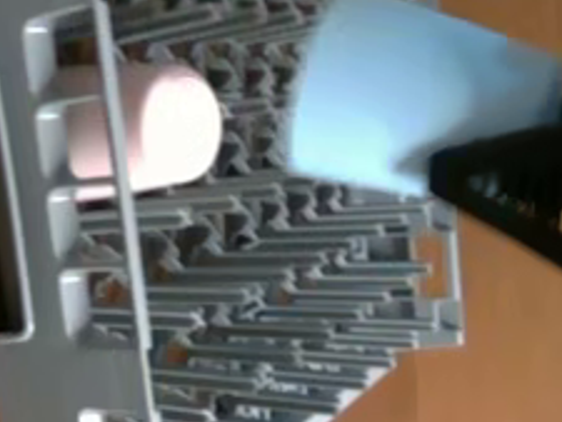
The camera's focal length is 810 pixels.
- line length the spot at pixel (x=248, y=1) to the spot at pixel (x=63, y=283) (cm): 32.6
- measured depth of the spot at pixel (x=353, y=273) (cm): 76.1
- the spot at pixel (x=231, y=235)-to-spot at pixel (x=358, y=203) depth gap (cm): 19.1
